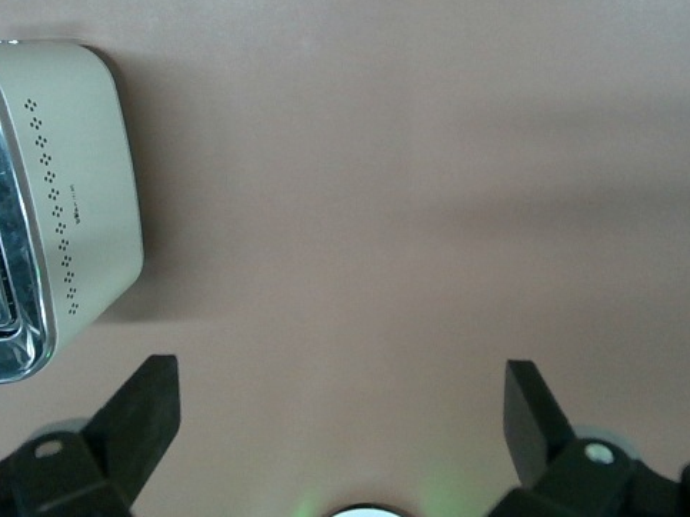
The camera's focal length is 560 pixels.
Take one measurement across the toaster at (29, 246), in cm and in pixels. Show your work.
Physical span ≈ 25.9 cm
Edges: (29, 42), (29, 374)
Span in the image = 374 - 42 = 332 px
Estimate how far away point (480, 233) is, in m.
0.557
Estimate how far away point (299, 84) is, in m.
0.527
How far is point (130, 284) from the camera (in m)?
0.548
